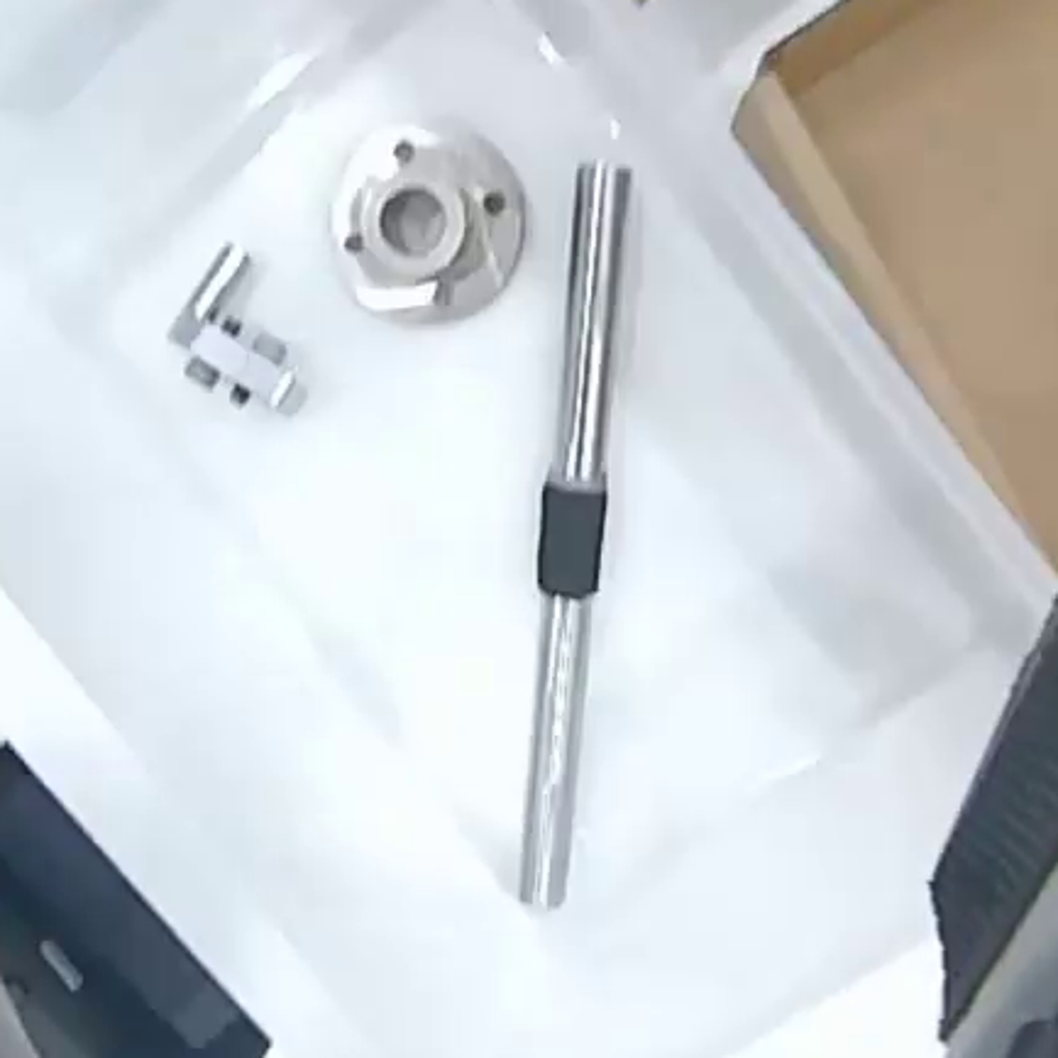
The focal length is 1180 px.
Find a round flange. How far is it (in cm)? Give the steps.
Location: (426, 206)
Opposite edges: (428, 128), (428, 321)
Apparent size = 321 - 128 = 193 px
Physical size ≈ 5.6 cm
Distance = focal length · physical size / apparent size = 1180 · 5.6 / 193 = 34.2 cm
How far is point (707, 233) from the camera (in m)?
0.337
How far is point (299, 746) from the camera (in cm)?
38.2
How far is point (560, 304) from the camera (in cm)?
34.8
